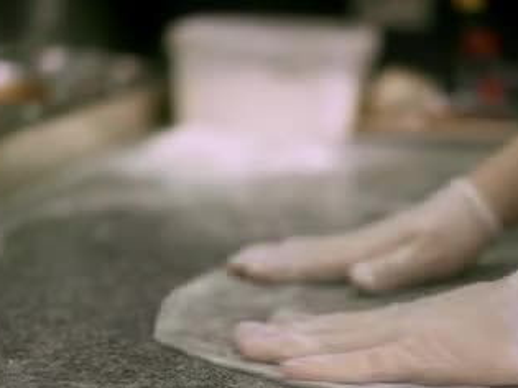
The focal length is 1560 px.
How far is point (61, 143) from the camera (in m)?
1.322
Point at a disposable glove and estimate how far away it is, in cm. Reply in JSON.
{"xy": [423, 342], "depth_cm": 86.9}
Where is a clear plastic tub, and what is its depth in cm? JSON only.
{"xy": [270, 74], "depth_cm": 142.4}
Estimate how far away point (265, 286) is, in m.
1.016
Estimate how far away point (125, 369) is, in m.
0.891
